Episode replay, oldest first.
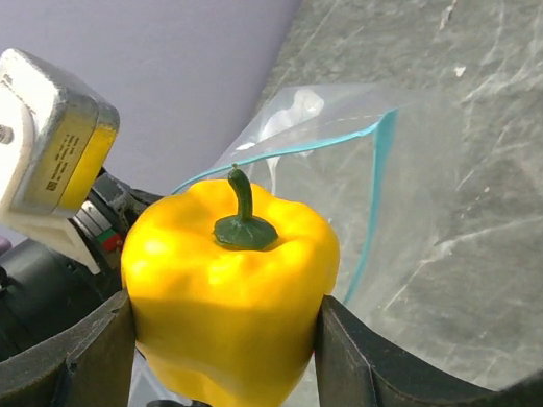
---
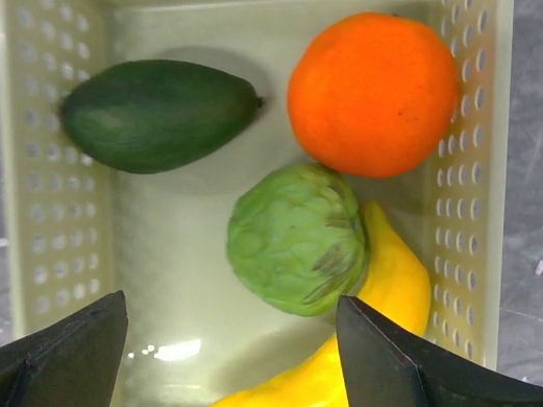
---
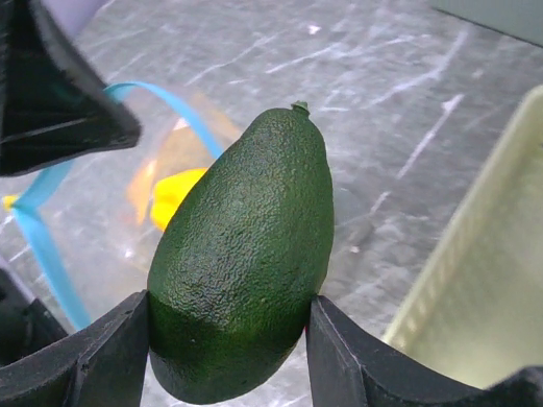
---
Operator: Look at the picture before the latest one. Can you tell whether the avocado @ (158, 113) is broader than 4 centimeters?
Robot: yep
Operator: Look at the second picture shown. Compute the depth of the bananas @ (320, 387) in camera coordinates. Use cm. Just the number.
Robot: 20.5
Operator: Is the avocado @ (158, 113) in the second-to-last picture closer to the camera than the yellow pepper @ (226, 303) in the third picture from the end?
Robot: nope
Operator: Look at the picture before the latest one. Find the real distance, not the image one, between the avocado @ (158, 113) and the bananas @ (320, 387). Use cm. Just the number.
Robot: 14.8
